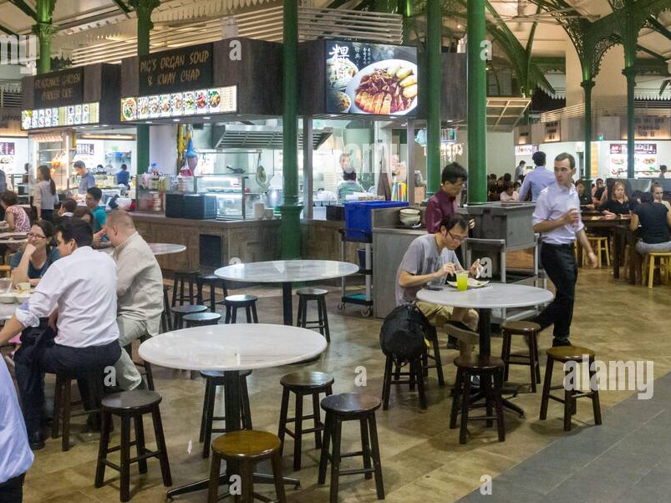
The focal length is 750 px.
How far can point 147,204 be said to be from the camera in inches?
496

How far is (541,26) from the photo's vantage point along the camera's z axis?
22563mm

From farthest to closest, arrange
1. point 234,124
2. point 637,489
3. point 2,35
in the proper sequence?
point 2,35 → point 234,124 → point 637,489

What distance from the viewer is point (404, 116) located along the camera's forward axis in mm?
11361

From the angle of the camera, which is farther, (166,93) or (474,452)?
(166,93)

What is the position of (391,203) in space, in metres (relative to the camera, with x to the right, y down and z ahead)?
(0.74, -0.64, 9.91)

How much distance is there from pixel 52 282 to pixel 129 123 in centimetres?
932

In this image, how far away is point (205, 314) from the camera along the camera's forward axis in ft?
19.9

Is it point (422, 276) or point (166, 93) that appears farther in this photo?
point (166, 93)

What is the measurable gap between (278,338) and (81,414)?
6.99ft

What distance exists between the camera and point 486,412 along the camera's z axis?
17.2 feet

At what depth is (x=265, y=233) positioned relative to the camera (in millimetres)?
10933

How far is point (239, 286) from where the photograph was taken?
36.1ft

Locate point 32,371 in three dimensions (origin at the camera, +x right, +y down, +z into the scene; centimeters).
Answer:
(-187, 74, 479)

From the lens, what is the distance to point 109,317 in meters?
4.56

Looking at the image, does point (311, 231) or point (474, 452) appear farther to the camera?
point (311, 231)

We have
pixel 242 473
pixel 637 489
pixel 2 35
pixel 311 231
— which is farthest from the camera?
pixel 2 35

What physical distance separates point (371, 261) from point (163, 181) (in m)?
5.55

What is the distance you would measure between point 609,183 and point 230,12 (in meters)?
7.83

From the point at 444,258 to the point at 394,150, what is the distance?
11.9 m

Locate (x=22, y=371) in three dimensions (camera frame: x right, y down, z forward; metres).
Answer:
(-1.92, 0.73, 4.76)

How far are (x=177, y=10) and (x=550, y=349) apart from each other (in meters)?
12.1

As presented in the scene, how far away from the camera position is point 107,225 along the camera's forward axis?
5.50 metres
